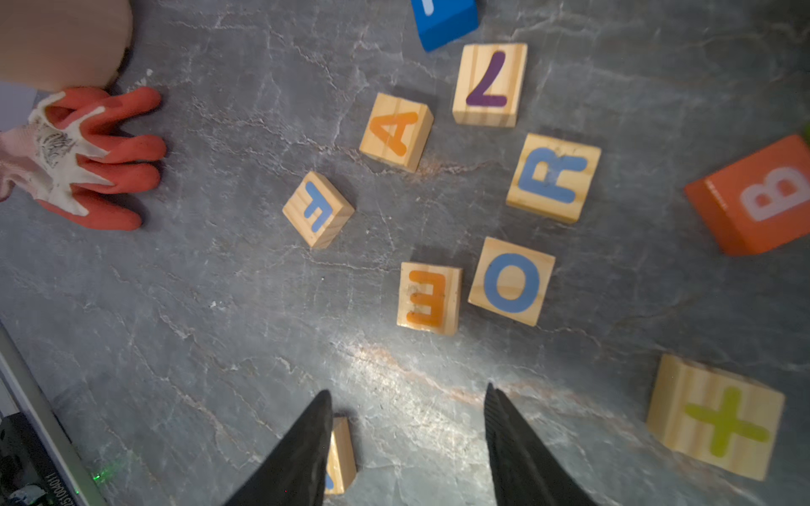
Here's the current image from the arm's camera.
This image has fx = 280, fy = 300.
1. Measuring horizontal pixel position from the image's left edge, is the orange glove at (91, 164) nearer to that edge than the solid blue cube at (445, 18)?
yes
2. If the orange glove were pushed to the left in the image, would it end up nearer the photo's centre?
no
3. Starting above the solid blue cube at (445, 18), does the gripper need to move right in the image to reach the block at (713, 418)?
yes
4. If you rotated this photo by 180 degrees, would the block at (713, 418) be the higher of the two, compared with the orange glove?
yes
